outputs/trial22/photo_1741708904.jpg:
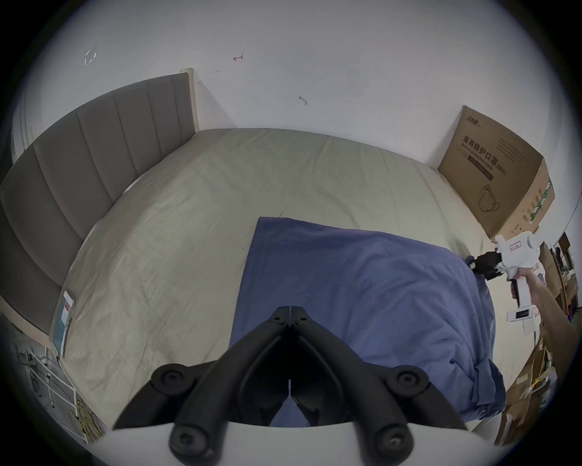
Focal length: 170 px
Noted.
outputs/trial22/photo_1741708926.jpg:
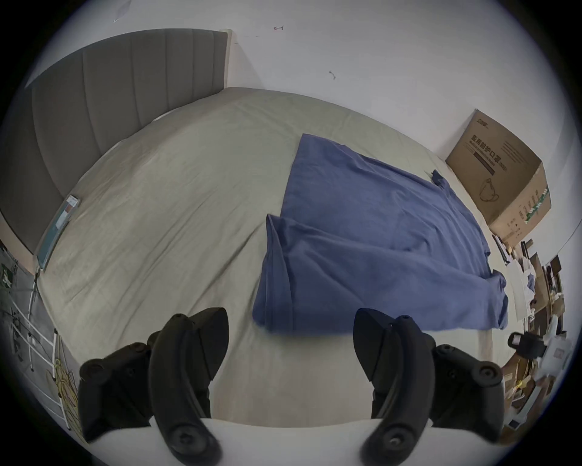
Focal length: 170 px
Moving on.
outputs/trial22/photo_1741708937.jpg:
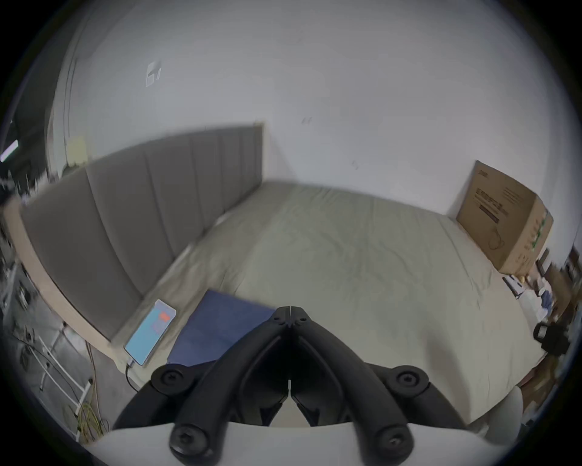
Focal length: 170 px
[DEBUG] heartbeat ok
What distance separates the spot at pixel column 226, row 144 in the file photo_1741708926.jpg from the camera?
~11.7 inches
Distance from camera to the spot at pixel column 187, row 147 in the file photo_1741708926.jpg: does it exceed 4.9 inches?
yes
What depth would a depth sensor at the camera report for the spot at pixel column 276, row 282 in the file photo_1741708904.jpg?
~10.1 inches
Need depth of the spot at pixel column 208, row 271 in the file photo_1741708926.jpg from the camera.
~6.2 inches
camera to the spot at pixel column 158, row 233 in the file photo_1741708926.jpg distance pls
~6.6 inches
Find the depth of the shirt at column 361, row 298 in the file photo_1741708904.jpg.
~9.8 inches
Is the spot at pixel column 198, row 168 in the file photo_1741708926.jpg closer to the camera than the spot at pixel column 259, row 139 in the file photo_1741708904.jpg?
yes
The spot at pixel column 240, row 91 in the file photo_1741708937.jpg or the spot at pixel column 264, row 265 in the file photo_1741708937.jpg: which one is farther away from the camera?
the spot at pixel column 240, row 91 in the file photo_1741708937.jpg
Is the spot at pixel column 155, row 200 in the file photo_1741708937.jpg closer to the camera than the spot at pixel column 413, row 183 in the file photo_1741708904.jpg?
yes
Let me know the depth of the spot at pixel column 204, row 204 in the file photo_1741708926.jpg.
~8.1 inches
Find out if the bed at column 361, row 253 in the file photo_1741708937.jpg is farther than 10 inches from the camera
yes
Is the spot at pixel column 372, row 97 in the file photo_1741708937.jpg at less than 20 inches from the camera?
no
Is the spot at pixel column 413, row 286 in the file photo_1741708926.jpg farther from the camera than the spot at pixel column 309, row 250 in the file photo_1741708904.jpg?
no
